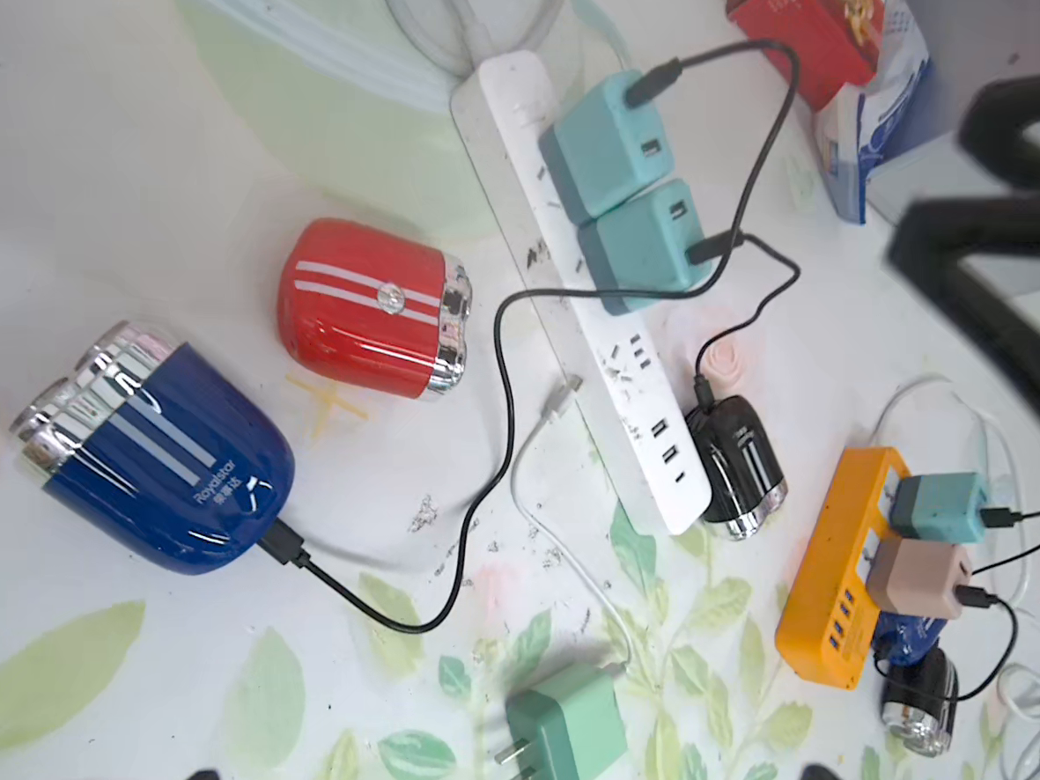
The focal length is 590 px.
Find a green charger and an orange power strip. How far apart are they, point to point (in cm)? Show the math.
Green charger: at (566, 720), depth ≈ 25.5 cm
Orange power strip: at (825, 632), depth ≈ 36.0 cm
Offset in the image plane ≈ 16.7 cm
Depth offset = 36.0 - 25.5 = 10.5 cm
Distance = √(offset in the image plane² + depth offset²) = √(16.7² + 10.5²) = 19.7 cm
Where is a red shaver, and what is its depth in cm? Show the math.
Pixel: (372, 302)
Edges: (280, 285), (463, 330)
Apparent span = √((463 - 280)² + (330 - 285)²) = 188 px
Physical span ≈ 6.6 cm
Distance from the camera = focal length · physical span / apparent span = 590 · 6.6 / 188 = 20.7 cm
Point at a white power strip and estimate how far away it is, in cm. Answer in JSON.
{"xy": [502, 104], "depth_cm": 25.5}
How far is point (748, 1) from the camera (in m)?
0.37
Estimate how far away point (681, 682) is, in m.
0.33
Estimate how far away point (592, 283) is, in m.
0.28
